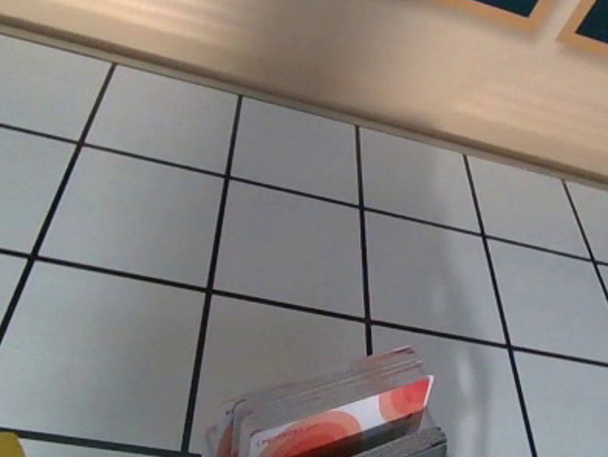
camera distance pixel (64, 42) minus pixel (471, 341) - 9.6 centimetres
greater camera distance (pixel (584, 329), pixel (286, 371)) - Pixel (584, 329)
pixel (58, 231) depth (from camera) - 35.9 centimetres
